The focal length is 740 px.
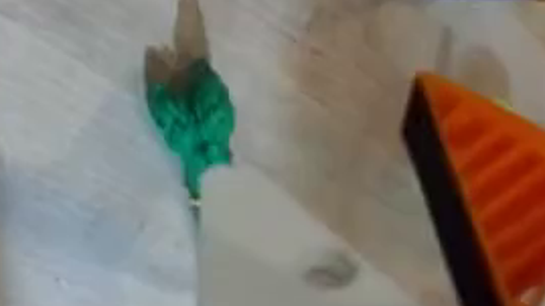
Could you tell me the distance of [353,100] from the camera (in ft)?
1.308

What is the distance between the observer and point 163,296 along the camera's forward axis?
31.5 centimetres

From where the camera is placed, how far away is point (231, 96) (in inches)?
13.35

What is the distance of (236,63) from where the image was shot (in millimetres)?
341

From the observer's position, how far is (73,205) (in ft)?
0.933

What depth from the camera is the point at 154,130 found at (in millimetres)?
310

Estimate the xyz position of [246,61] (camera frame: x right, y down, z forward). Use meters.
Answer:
(-0.013, -0.043, 0.345)

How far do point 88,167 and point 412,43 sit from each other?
0.225 meters

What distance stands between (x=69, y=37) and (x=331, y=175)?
0.163m

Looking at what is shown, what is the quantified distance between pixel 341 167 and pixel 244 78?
81 millimetres

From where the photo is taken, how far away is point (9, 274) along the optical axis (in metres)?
0.266

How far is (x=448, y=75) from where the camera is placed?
462mm

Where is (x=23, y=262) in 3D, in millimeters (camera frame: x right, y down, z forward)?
(-93, 41, 270)

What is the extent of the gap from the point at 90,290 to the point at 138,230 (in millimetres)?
32

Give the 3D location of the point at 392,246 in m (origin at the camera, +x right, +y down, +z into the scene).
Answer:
(0.066, 0.052, 0.424)

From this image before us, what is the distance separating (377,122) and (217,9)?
0.126 m

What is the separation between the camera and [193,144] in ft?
0.998

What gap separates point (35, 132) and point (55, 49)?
0.033m
